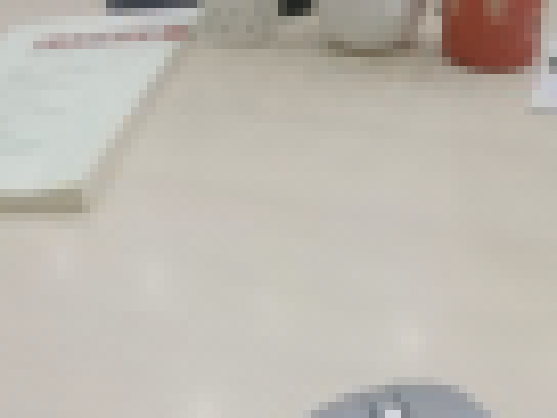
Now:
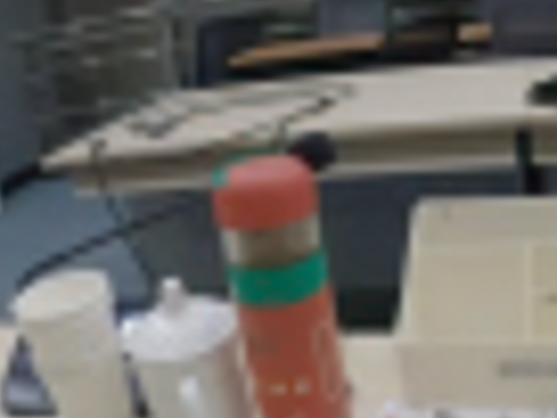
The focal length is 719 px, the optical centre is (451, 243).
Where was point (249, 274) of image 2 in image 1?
out of view
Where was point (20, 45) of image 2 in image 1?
out of view
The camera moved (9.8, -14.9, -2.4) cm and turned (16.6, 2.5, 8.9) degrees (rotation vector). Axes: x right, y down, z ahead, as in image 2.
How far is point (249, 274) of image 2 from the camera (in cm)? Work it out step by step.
Match in image 1: out of view, so can't triangulate
Depth by eye ≈ 43.7 cm
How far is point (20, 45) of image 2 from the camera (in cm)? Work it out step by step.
Match in image 1: out of view, so can't triangulate
Depth by eye ≈ 471.8 cm
